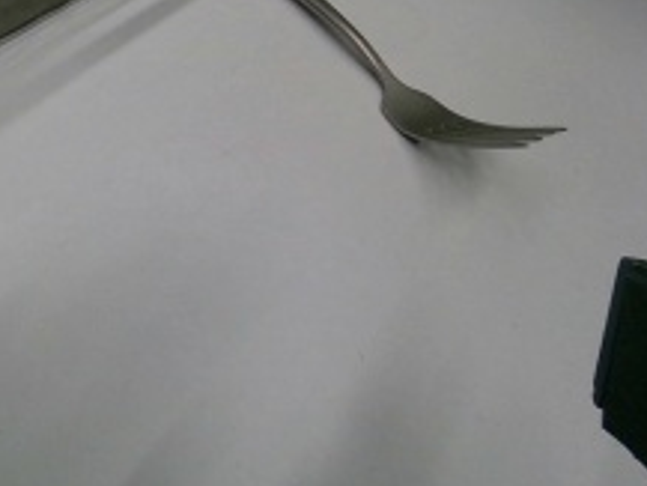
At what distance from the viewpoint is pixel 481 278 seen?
7.50 inches

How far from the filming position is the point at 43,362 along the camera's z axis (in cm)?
14.2

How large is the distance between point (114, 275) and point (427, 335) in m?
0.082

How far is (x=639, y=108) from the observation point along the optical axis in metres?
0.264

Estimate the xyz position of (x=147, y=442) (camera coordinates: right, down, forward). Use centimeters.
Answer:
(-3.8, 4.3, 13.7)

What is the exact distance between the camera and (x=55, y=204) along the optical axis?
17.1 cm

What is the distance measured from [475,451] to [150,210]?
4.07 inches

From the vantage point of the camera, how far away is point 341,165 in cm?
20.8

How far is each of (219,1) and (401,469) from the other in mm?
190

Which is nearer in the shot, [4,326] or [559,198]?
[4,326]

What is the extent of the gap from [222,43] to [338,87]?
46 millimetres

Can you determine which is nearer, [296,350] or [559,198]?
[296,350]

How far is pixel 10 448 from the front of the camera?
0.128m

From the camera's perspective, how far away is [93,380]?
0.143 metres

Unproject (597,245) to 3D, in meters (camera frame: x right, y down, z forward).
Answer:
(0.081, 0.001, 0.209)

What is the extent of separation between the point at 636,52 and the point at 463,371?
192mm

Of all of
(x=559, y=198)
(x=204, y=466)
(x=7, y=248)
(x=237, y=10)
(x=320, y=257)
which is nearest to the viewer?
(x=204, y=466)

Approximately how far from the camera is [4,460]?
0.415 feet

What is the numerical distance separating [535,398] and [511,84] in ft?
0.437

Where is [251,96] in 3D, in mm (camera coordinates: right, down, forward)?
(-25, -50, 220)

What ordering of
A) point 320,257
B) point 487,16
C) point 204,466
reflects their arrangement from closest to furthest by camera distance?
point 204,466
point 320,257
point 487,16

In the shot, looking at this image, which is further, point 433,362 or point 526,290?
point 526,290

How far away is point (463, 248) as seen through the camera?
0.196 meters
